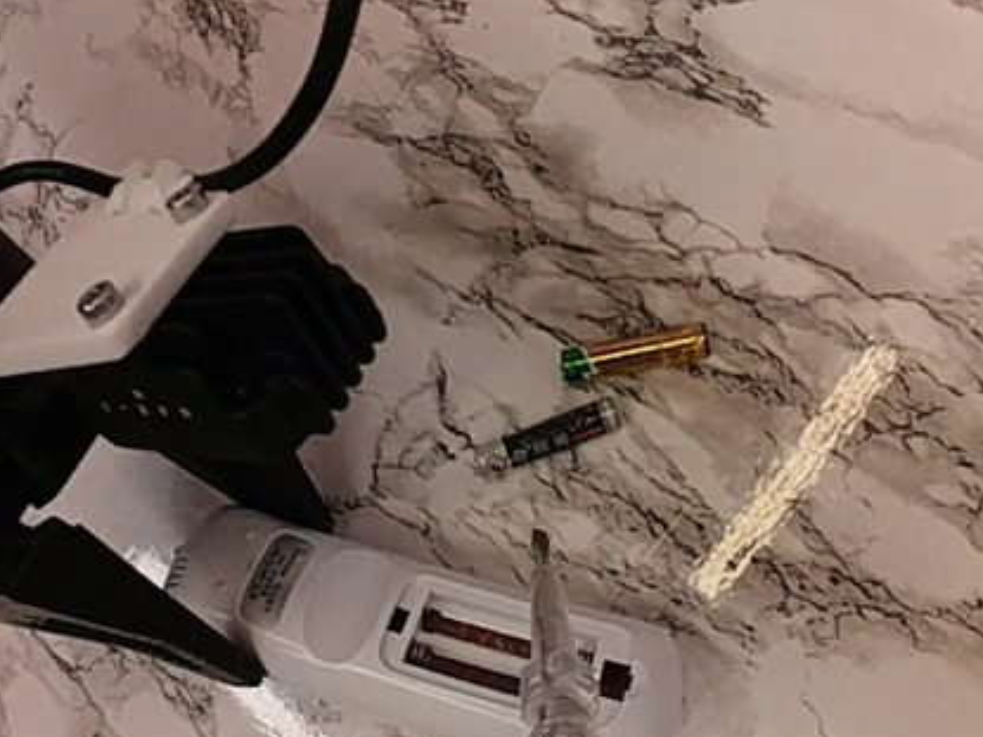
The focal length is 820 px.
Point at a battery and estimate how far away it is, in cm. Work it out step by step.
Location: (598, 418)
Endpoints: (479, 466), (616, 411)
Size in pixels = √((616 - 479)² + (466 - 411)²) = 148 px
Physical size ≈ 4.3 cm
Depth = focal length × physical size / size in pixels = 820 × 4.3 / 148 = 23.8 cm
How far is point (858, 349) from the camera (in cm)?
23.1
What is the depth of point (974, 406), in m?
0.221
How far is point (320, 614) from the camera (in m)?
0.198
